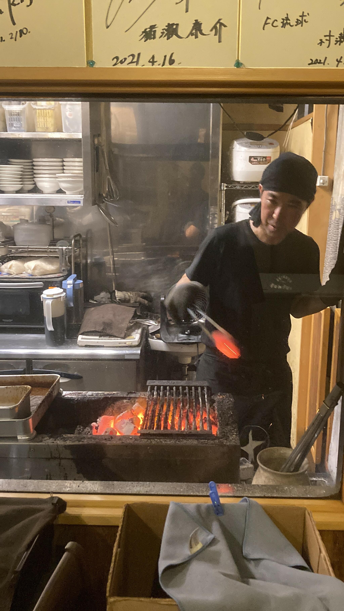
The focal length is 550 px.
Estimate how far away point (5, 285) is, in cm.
244.5
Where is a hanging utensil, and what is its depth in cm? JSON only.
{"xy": [109, 184], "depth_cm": 215.4}
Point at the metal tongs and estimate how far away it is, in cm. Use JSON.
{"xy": [216, 326], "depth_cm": 196.8}
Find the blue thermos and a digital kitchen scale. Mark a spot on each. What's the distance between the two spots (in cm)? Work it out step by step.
Blue thermos: pixel (74, 304), depth ~ 221.2 cm
Digital kitchen scale: pixel (111, 340), depth ~ 241.3 cm
Difference in the image plane ~ 20.4 cm
Depth difference = 241.3 - 221.2 = 20.1 cm
Straight-line distance = sqrt(difference in the image plane**2 + depth difference**2) = sqrt(20.4**2 + 20.1**2) = 28.6 cm
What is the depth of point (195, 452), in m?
1.697
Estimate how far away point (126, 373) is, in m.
2.370
